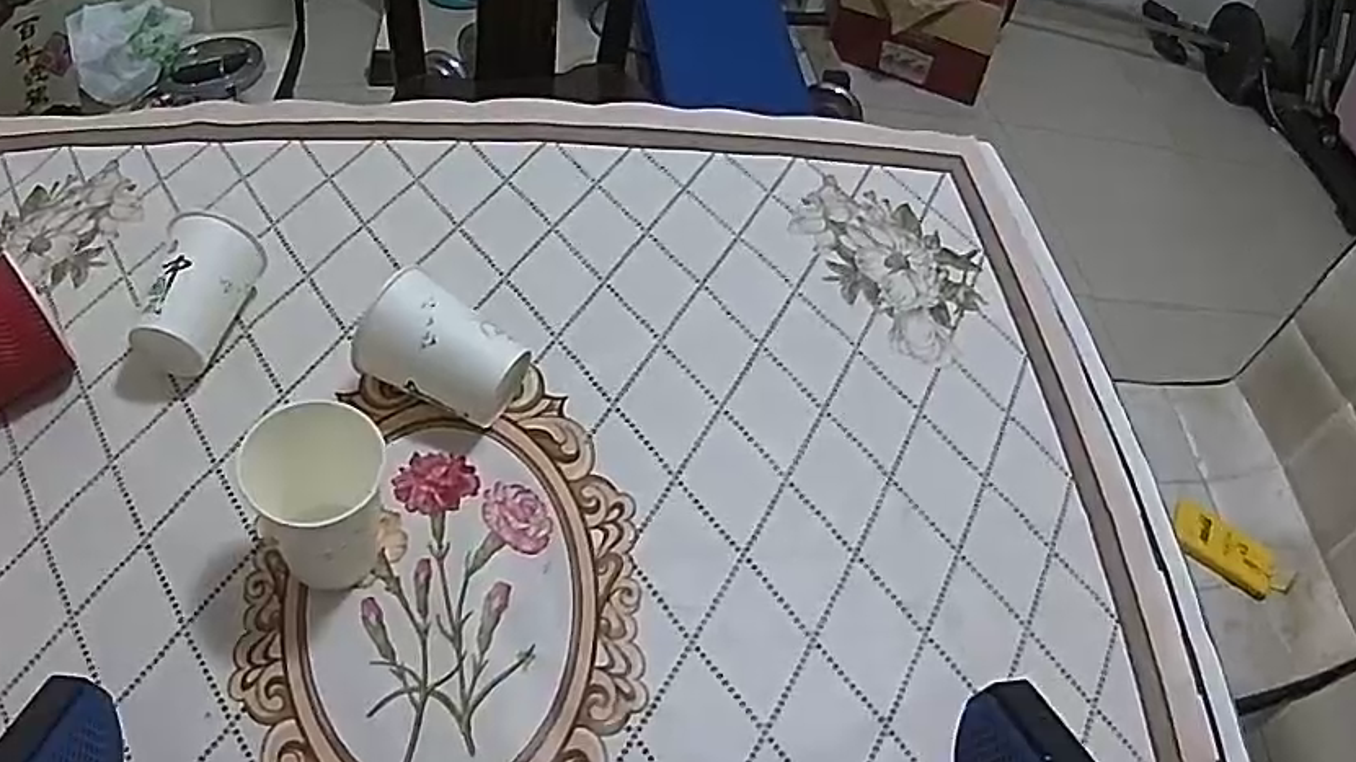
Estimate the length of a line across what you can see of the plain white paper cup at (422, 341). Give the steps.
True size ≈ 9.4 cm
Opposite edges: (371, 307), (508, 398)
Size in pixels = √((508 − 371)² + (398 − 307)²) = 164 px
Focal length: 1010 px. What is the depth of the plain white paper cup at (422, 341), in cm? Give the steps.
Depth = focal length × true size / size in pixels = 1010 × 9.4 / 164 = 57.9 cm
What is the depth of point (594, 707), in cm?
49.1
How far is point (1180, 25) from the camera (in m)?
2.44
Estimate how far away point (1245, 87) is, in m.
2.32
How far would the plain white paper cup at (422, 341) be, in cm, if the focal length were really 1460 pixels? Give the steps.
Depth = focal length × true size / size in pixels = 1460 × 9.4 / 164 = 83.7 cm
